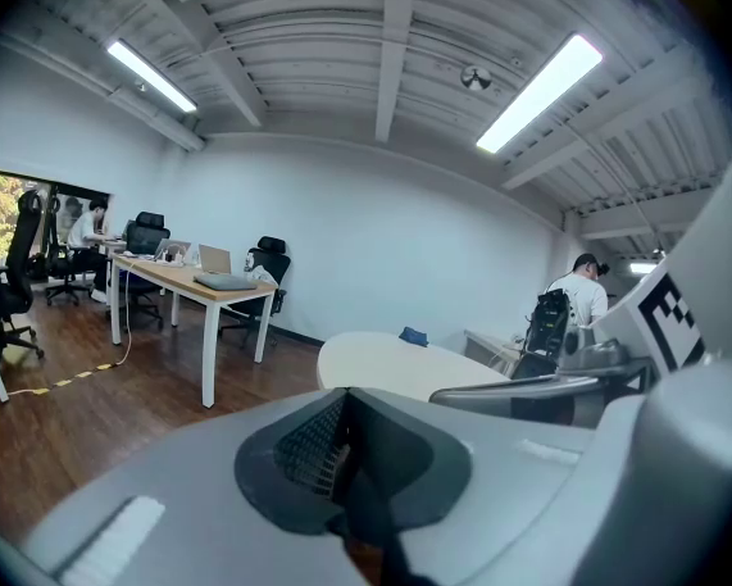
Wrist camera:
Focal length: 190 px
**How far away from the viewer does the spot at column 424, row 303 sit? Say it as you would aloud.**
Two hundred ten centimetres.

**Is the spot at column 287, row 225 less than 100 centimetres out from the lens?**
Nope.

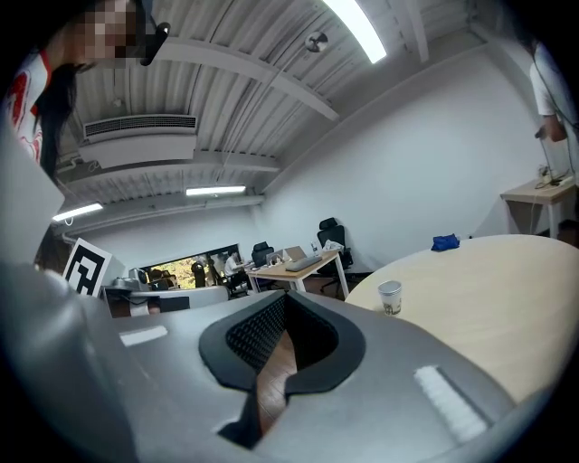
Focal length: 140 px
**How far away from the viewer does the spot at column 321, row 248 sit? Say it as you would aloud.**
Two hundred forty-three centimetres.

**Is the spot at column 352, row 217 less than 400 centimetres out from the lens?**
Yep.

